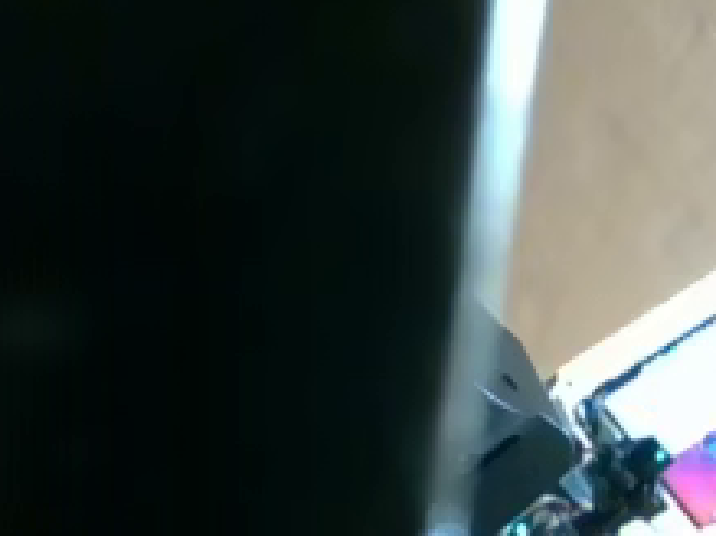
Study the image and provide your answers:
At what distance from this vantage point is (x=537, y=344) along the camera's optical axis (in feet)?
3.003

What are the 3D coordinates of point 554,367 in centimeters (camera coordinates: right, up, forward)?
(15.5, -8.2, 92.5)

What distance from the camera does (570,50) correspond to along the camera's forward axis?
0.814m

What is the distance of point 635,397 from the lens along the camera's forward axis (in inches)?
110.95

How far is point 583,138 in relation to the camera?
2.765 ft

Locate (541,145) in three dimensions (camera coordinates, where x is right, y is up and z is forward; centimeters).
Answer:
(13.3, 9.3, 84.3)

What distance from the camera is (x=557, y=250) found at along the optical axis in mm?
879

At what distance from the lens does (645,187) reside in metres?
0.860

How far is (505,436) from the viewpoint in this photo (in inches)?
8.78

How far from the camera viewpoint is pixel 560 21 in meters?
0.805

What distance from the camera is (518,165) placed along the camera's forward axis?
0.850 m

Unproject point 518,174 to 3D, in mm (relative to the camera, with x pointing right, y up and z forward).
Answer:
(117, 72, 853)
